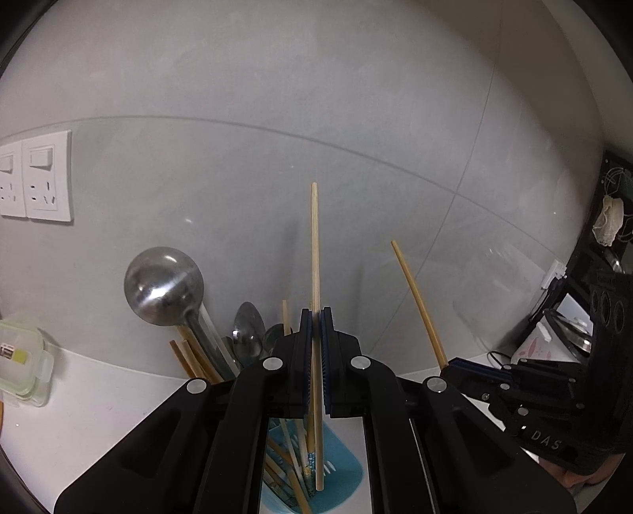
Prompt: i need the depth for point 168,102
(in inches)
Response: Approximately 5.0in.

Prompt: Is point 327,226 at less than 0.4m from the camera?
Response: Yep.

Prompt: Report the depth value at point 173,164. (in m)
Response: Approximately 0.154m.

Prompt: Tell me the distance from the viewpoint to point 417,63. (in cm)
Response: Approximately 14.5cm.

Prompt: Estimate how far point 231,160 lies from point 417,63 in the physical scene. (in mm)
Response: Approximately 180mm.

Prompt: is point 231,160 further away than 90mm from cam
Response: Yep.

